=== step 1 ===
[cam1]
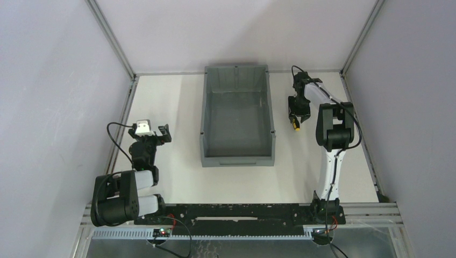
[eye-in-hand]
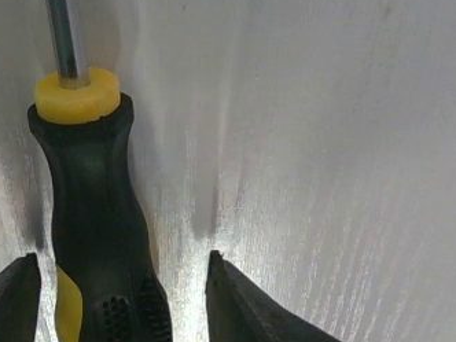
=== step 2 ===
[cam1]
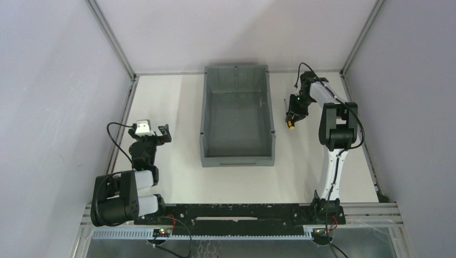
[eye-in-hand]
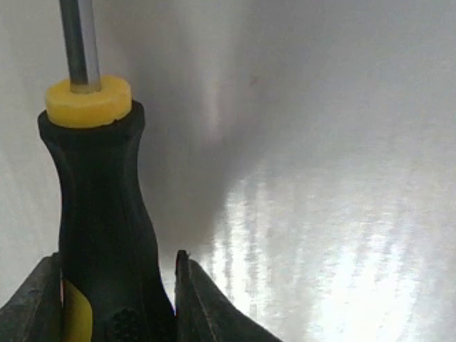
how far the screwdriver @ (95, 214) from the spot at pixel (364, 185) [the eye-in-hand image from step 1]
6.8 centimeters
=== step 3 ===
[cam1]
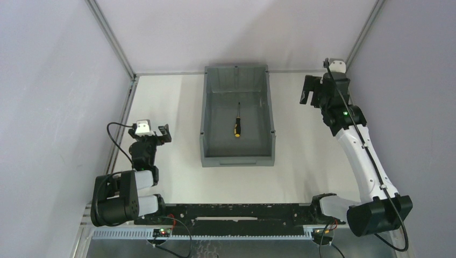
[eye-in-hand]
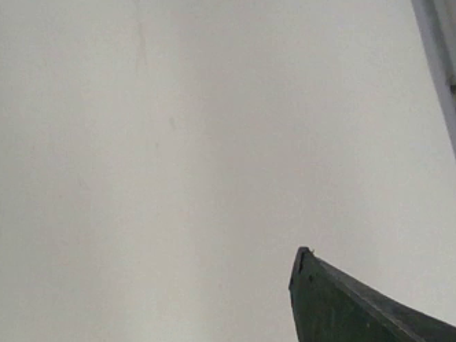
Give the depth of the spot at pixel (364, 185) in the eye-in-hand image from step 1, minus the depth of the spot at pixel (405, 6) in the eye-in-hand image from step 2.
3.9 centimeters
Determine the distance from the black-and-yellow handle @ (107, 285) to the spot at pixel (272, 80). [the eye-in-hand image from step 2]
5.5 centimeters
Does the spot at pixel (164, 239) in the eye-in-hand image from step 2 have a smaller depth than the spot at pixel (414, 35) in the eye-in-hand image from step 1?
No
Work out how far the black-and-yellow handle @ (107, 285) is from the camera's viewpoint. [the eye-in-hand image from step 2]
12.3 centimeters
